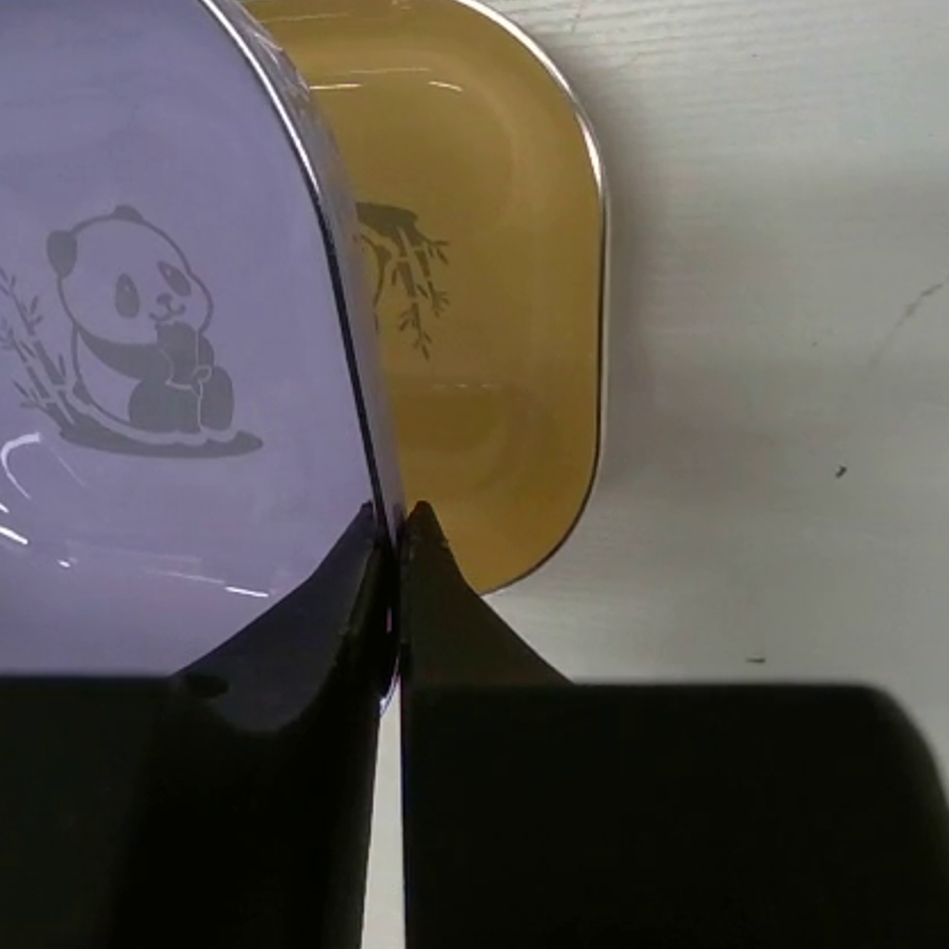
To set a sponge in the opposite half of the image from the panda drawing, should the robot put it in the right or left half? right
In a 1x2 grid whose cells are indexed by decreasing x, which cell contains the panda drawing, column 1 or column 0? column 1
